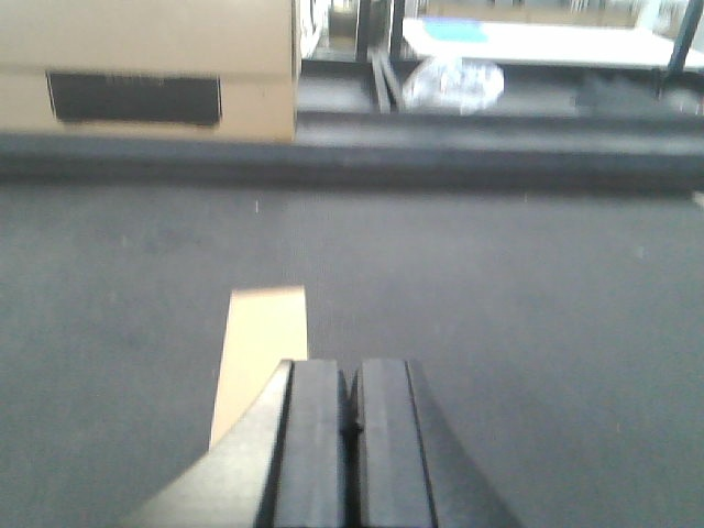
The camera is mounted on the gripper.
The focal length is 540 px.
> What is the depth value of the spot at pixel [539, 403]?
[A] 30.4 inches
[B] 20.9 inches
B
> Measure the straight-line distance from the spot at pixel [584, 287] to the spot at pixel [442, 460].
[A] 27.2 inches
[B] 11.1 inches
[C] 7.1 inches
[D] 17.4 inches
A
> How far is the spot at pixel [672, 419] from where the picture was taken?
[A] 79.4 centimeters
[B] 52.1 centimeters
B
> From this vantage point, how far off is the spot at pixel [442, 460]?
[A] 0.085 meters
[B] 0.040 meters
A
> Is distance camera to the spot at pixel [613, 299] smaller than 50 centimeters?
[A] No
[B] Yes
A
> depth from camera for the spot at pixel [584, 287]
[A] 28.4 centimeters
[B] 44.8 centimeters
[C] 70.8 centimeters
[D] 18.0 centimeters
C
